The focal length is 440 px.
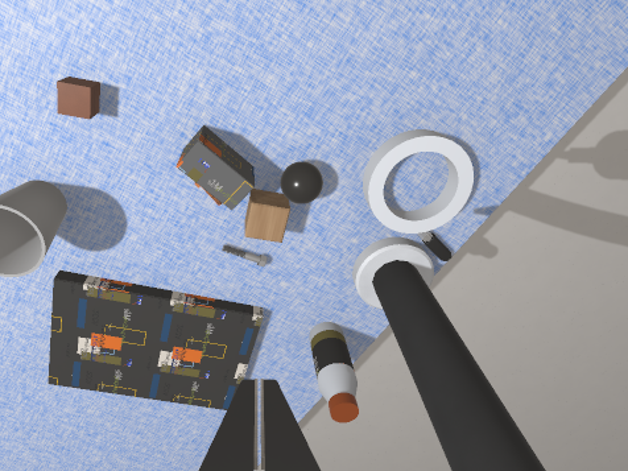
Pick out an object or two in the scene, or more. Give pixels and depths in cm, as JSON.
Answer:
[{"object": "cube", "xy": [267, 215], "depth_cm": 42.9}, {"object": "block", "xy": [78, 98], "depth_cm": 35.9}, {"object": "cup", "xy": [8, 232], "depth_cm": 40.1}, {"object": "bottle", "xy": [334, 371], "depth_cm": 48.6}, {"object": "ball", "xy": [301, 182], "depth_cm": 41.6}, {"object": "box", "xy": [217, 168], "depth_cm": 38.1}]

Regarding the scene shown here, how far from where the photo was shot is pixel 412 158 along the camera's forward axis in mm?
466

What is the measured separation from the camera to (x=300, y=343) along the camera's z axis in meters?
0.57

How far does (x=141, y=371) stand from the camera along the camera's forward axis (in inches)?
20.96

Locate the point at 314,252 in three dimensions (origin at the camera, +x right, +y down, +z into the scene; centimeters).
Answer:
(-0.3, 1.9, 50.4)

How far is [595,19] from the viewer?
1.397ft

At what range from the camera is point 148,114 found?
1.318 ft

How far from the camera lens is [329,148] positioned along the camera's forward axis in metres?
0.45

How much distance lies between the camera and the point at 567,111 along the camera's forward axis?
466 mm

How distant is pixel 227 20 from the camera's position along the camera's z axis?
37.4 centimetres
